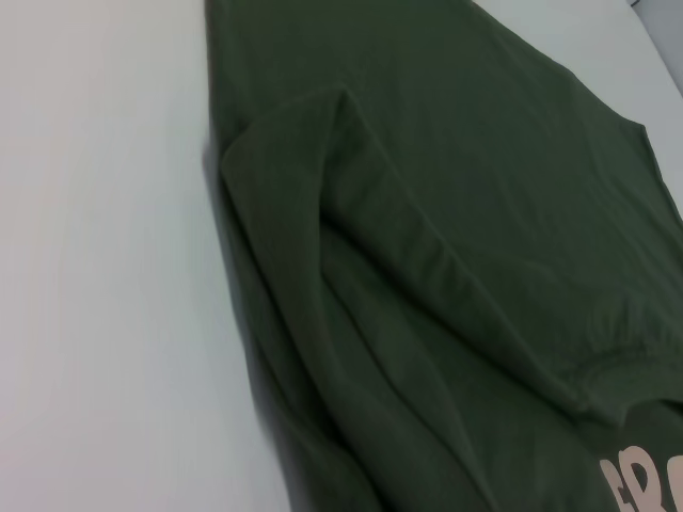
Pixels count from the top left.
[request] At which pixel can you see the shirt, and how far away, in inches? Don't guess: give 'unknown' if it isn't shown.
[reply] x=480, y=213, 14 inches
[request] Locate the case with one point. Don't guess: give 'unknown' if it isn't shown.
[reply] unknown
